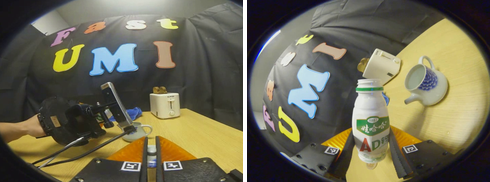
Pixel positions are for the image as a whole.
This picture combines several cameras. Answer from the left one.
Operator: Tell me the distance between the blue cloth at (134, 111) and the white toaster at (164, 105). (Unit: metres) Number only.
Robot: 0.202
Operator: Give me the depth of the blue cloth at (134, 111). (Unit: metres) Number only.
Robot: 0.640
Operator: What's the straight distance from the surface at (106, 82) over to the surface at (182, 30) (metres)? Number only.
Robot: 0.884
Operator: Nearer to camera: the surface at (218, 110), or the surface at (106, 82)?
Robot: surface at (218, 110)
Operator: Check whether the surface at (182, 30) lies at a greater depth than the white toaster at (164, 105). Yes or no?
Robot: Yes
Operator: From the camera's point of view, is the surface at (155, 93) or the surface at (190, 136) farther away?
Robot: surface at (155, 93)
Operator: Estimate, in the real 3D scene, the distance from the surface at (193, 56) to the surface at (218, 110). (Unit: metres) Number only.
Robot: 0.504
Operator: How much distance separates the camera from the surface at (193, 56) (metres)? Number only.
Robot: 0.671
